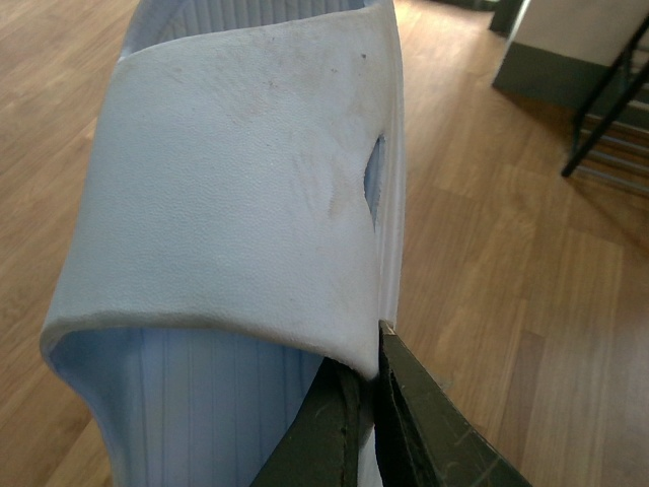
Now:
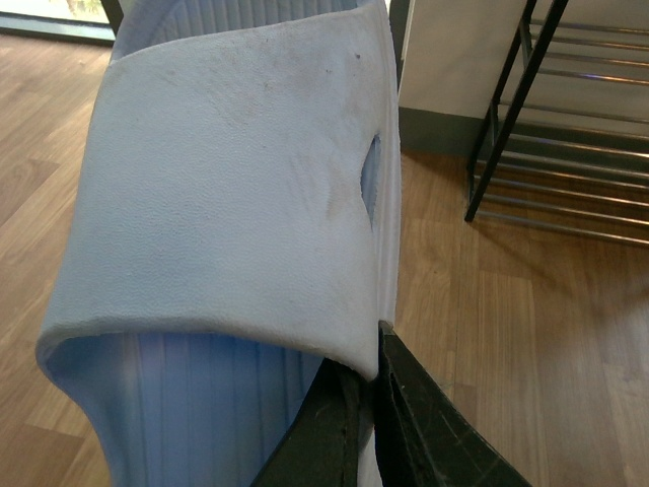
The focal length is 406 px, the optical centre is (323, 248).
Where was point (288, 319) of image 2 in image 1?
moved
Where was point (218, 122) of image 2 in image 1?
moved
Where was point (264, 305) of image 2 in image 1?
moved
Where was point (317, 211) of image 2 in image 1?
moved
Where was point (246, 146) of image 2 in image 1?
moved
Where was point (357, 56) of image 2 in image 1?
moved
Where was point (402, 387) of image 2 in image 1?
on the gripper
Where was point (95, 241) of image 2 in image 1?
moved
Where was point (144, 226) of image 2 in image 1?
moved
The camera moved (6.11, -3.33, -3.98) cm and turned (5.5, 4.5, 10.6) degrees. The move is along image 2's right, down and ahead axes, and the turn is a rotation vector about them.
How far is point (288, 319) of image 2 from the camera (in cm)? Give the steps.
In image 1: it moved, so can't triangulate
Depth by eye ≈ 6.8 cm
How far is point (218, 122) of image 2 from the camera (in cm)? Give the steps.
In image 1: it moved, so can't triangulate
Depth by eye ≈ 8.2 cm
